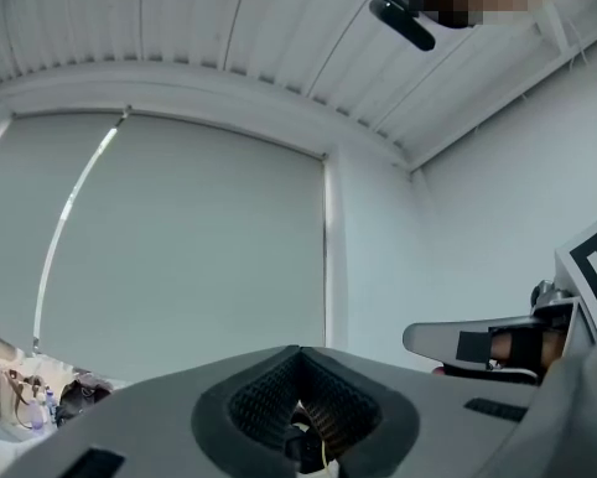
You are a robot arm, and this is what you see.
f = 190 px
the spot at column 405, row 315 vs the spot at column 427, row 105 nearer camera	spot at column 405, row 315
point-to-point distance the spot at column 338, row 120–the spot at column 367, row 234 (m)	1.0
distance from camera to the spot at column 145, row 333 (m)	0.7
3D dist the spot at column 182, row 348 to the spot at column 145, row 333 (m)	0.2
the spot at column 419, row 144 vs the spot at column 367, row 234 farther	spot at column 419, row 144
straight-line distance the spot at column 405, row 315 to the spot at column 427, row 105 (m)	1.8
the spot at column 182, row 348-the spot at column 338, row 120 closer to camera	spot at column 182, row 348
